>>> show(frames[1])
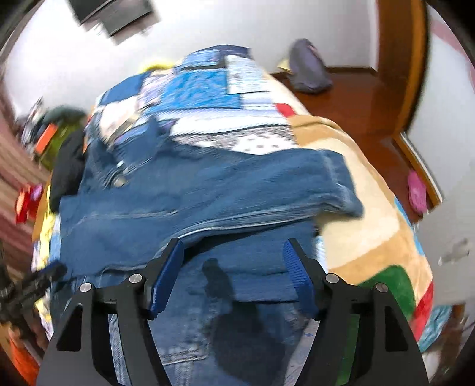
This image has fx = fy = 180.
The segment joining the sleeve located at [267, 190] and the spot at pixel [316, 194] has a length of 54 millimeters.
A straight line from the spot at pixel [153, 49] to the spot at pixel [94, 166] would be 1330 millimeters long.
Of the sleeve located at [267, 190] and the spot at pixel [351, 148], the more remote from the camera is the spot at pixel [351, 148].
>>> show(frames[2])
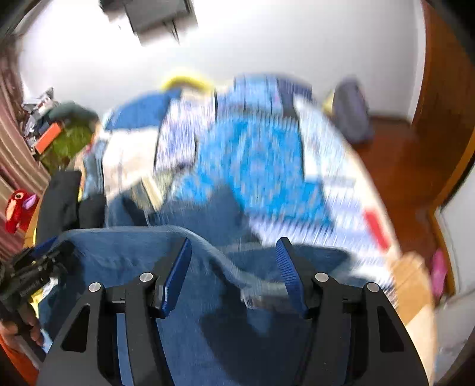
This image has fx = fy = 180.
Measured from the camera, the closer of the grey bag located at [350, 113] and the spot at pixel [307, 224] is the spot at pixel [307, 224].
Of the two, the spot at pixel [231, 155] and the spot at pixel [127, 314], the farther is the spot at pixel [231, 155].
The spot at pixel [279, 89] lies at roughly 481 millimeters from the camera.
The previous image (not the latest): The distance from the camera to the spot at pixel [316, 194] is 180 millimeters.
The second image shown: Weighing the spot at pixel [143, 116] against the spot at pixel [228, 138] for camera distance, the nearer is the spot at pixel [228, 138].
